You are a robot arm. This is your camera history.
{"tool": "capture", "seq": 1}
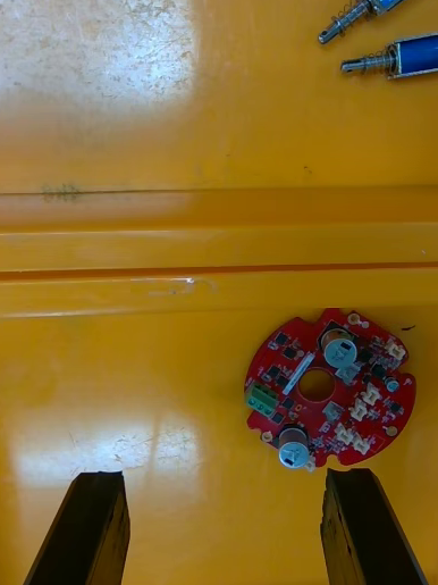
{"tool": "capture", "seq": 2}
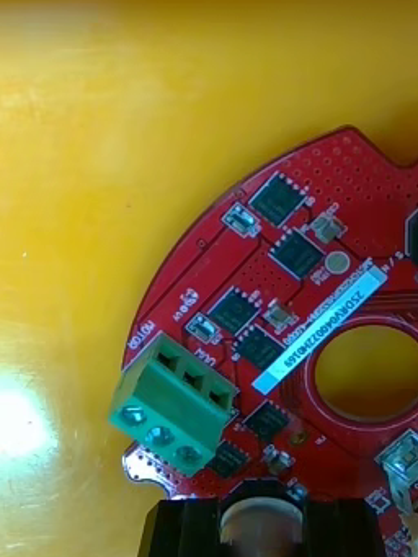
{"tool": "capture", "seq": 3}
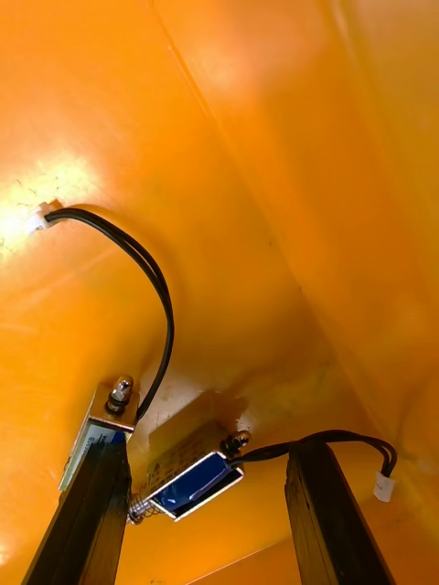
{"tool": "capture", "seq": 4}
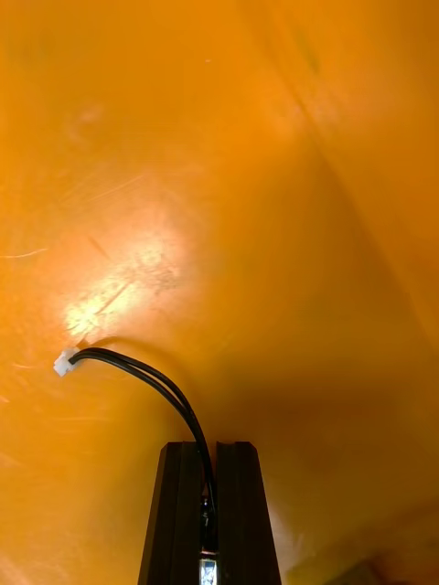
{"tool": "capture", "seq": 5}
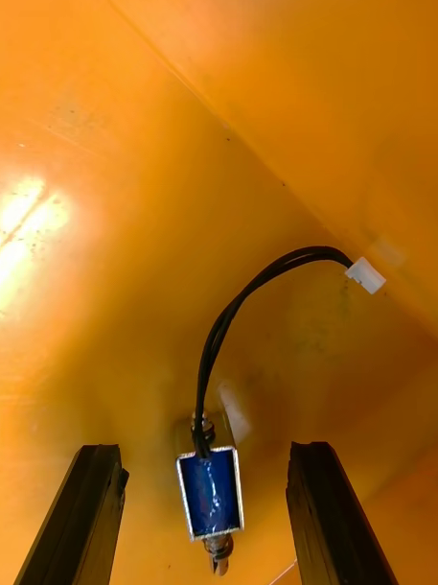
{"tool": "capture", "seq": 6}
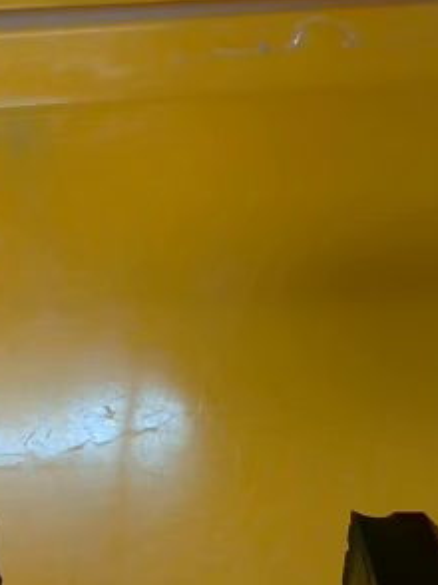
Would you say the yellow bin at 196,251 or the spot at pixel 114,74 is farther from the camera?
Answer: the yellow bin at 196,251
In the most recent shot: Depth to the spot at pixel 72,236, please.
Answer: 8.7 inches
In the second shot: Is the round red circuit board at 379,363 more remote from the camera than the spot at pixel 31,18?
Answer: yes
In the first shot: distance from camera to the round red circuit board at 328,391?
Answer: 9.9 inches
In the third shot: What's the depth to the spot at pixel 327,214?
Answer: 4.0 inches
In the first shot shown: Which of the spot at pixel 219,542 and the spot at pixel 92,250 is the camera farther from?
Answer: the spot at pixel 219,542
